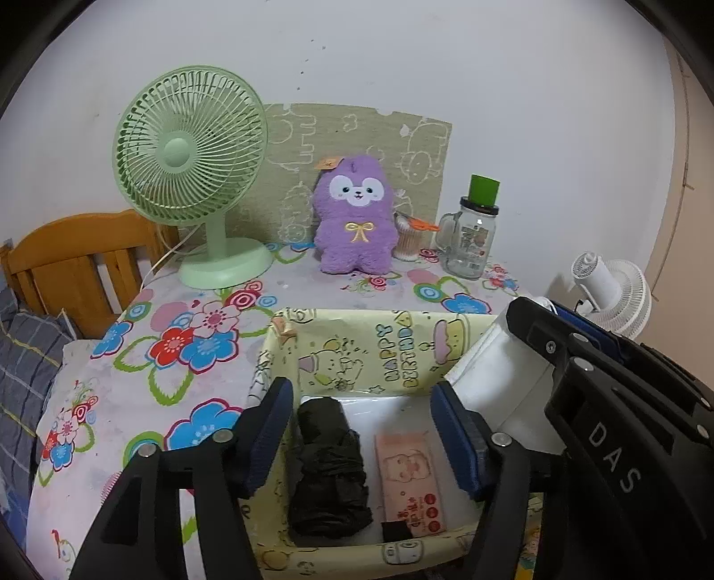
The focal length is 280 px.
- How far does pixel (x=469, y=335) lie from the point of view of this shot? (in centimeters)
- 20.0cm
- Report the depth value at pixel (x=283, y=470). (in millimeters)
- 139mm
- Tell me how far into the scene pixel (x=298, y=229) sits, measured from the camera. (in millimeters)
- 529mm
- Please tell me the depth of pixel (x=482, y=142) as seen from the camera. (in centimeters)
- 45.5cm
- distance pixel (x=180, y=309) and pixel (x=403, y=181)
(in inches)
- 18.0in
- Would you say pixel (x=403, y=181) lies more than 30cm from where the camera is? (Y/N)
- Y
